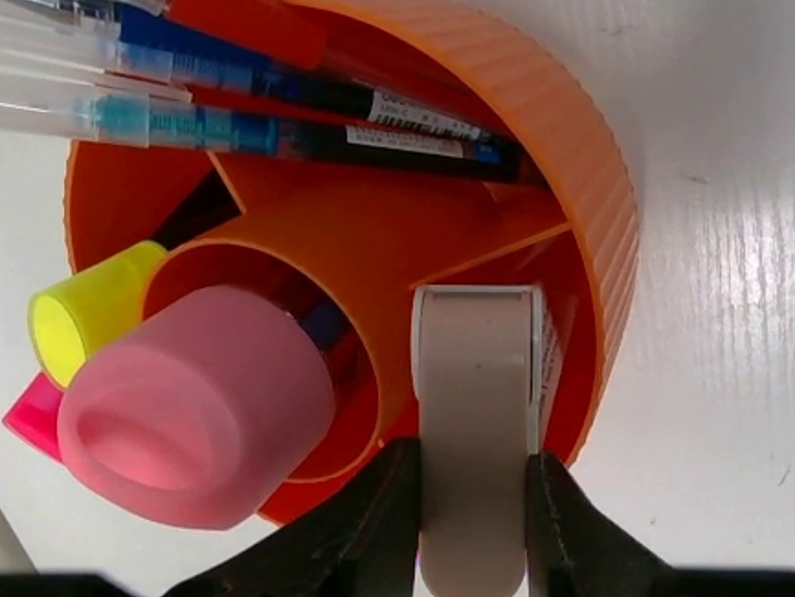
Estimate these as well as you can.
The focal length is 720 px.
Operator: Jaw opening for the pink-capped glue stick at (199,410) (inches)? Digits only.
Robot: 1.9
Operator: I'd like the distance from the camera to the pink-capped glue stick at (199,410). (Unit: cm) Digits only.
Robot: 12.7
